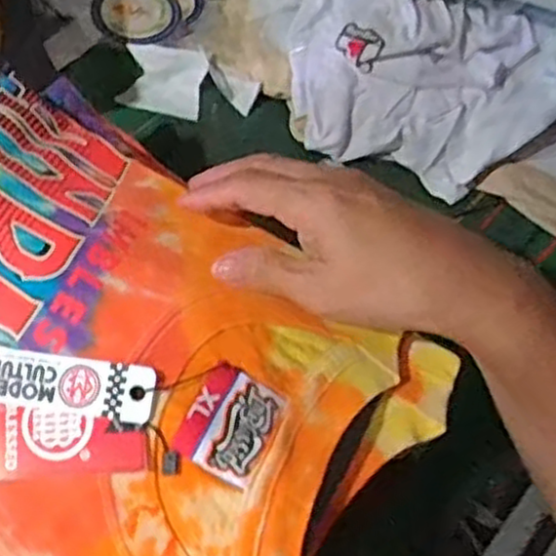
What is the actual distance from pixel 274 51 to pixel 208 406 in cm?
35.4

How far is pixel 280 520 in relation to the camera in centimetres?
32.0

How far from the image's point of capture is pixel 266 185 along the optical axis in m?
0.353

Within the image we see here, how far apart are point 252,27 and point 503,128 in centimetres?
20.6

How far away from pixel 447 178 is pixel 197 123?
192 mm

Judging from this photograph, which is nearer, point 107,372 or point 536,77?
point 107,372

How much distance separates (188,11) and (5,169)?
1.009 ft

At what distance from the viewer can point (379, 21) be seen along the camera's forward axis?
1.884 feet

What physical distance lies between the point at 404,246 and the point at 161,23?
0.360m

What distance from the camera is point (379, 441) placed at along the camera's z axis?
1.232 feet

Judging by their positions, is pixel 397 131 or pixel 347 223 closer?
pixel 347 223

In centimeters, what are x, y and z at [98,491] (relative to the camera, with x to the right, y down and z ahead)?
(-8.0, 9.5, 31.6)

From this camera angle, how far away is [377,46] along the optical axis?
0.569 metres

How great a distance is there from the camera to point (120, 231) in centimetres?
37.2

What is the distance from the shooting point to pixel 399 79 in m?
0.572

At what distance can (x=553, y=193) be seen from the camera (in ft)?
2.015

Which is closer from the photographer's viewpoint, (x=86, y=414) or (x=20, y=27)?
(x=86, y=414)

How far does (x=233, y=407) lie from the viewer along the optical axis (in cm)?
33.8

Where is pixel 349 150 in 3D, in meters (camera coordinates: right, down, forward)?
(0.049, -0.093, 0.581)

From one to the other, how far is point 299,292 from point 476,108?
299 mm

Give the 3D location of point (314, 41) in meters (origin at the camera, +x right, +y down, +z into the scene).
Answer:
(0.023, -0.177, 0.588)
